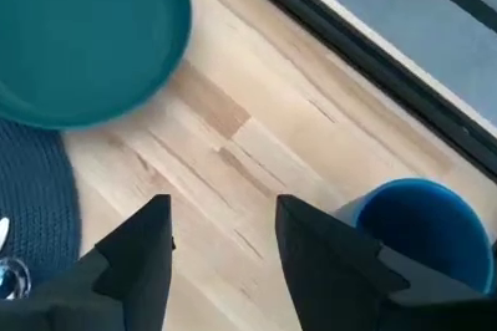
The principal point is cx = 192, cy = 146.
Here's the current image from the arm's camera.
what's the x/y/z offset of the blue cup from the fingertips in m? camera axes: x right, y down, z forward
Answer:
[0.146, 0.039, 0.162]
